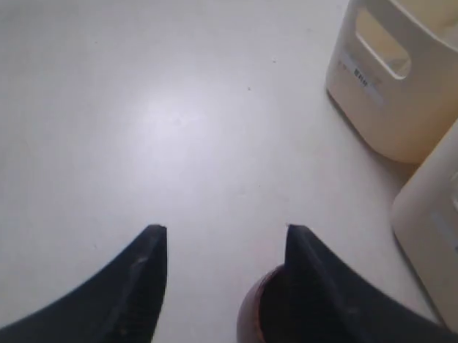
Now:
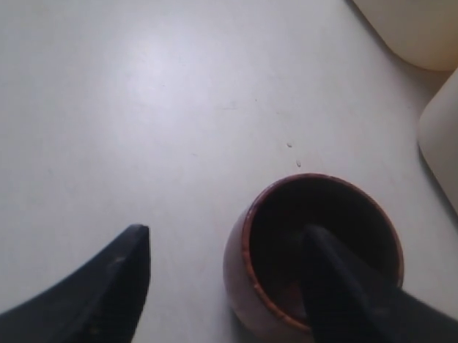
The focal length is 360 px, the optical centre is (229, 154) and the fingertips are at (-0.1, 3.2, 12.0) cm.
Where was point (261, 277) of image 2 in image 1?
[269, 342]
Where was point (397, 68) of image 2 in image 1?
[373, 161]
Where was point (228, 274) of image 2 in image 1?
[241, 337]
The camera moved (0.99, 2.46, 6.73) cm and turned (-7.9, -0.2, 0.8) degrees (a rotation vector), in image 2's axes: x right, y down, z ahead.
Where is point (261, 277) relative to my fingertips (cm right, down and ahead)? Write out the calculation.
In image 1: (269, 342)
Lens distortion: small
With the camera's turn undone = (269, 342) rotated by (7.9, 0.2, -0.8) degrees = (270, 282)
Disparity in x = 270 - 261 = 9 px, too small to triangulate
Depth ≈ 19.9 cm
Right of the camera = (x - centre x) · depth / focal length = (261 - 229) · 19.9 / 360 = 1.8 cm
Down from the camera = (y - centre y) · depth / focal length = (277 - 154) · 19.9 / 360 = 6.8 cm
From the fingertips = (right, down, depth) - fingertips = (1.8, 6.8, 19.9) - (-0.1, 3.2, 12.0) = (1.9, 3.6, 7.9) cm
Is that point where the fingertips would close? no
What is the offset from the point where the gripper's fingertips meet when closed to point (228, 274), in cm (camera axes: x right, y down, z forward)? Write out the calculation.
In image 1: (241, 337)
Lens distortion: small
With the camera's turn undone = (241, 337) rotated by (7.9, 0.2, -0.8) degrees = (244, 278)
Disparity in x = 244 - 228 = 16 px
Pixels from centre = 244 - 229 = 15 px
Depth = (focal length · move right - pixels from centre · move ahead) / disparity = (360 · 0.99 - 15 · 6.73) / 16 = (356.4 - 100.95) / 16 = 255.45 / 16 = 16.0 cm
Right of the camera = (x - centre x) · depth / focal length = (228 - 229) · 16.0 / 360 = 0.0 cm
Down from the camera = (y - centre y) · depth / focal length = (274 - 154) · 16.0 / 360 = 5.3 cm
From the fingertips = (right, down, depth) - fingertips = (0.0, 5.3, 16.0) - (-0.1, 3.2, 12.0) = (0.1, 2.1, 4.0) cm
Is that point where the fingertips would close? no
